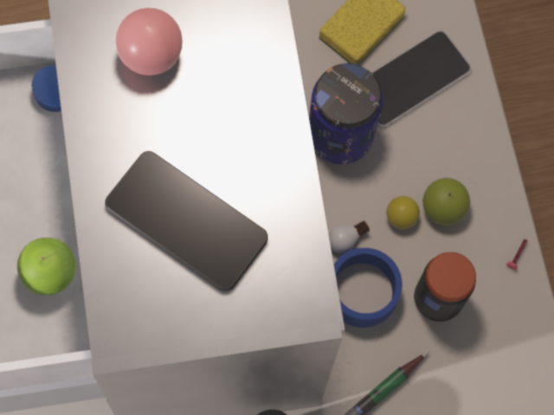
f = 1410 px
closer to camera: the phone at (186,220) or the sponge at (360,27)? the phone
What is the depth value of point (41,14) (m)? ~2.73 metres
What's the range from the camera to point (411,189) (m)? ~1.84 metres
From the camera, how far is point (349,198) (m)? ~1.84 metres
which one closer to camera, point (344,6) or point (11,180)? point (11,180)
